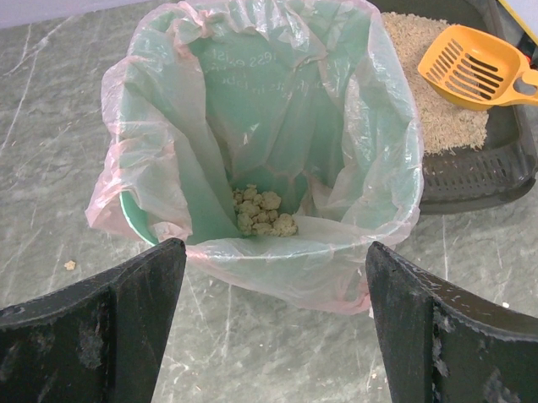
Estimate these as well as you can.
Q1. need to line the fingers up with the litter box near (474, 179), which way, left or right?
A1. right

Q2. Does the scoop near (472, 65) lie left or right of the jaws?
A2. right

